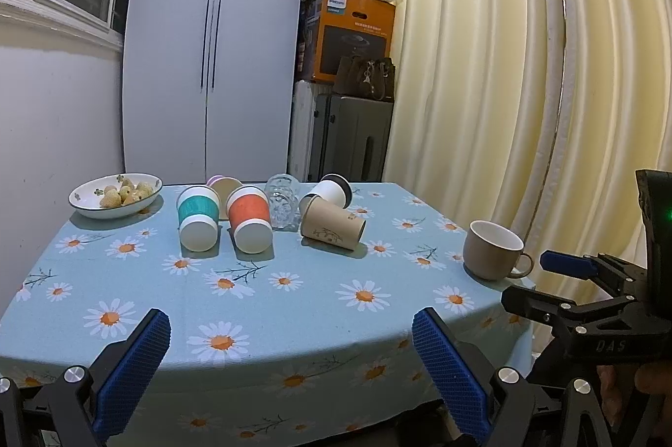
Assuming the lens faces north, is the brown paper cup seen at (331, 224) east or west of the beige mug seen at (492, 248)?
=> West.
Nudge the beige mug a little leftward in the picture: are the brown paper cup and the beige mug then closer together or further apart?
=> Closer together.
